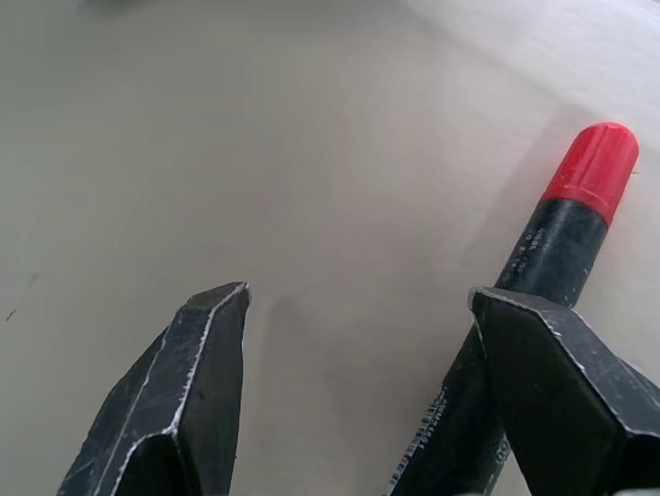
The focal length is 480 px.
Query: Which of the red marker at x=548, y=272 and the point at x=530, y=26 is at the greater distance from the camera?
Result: The point at x=530, y=26 is further away.
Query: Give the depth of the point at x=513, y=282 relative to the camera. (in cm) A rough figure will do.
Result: Around 11 cm.
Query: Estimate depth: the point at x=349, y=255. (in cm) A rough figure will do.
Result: Roughly 12 cm.
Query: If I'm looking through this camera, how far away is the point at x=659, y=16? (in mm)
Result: It's roughly 157 mm from the lens.
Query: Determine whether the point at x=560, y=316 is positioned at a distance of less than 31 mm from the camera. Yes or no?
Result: no
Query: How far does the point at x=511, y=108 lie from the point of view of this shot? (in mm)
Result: 141 mm or so.
